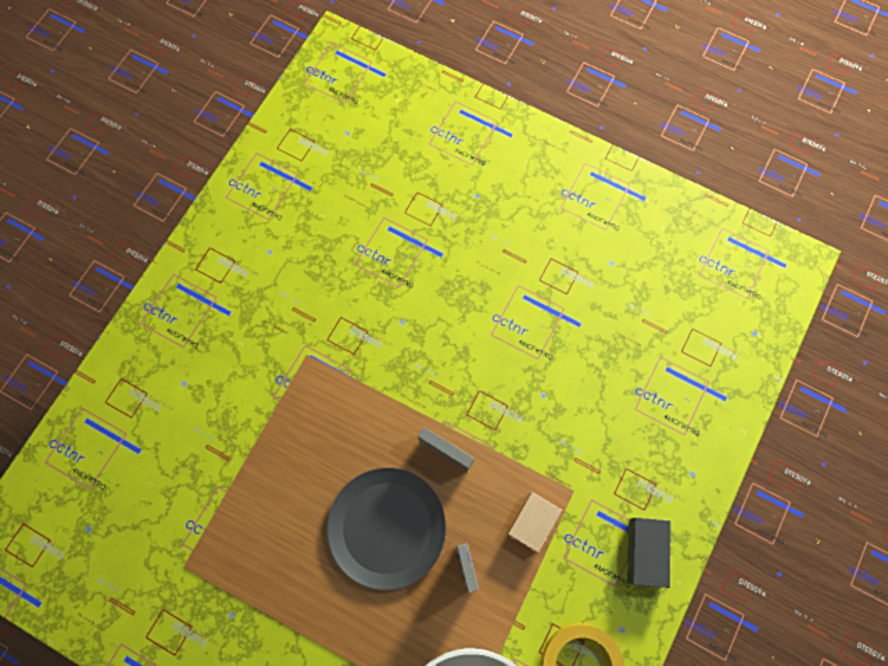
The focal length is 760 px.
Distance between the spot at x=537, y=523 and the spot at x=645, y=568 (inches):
6
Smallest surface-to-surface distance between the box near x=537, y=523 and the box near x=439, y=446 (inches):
4
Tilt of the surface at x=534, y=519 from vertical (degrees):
90
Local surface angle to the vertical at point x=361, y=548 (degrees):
90
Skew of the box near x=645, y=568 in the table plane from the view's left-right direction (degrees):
84
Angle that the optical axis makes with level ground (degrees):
74
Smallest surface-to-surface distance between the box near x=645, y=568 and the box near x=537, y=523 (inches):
4
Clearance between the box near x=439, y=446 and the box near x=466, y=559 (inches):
4
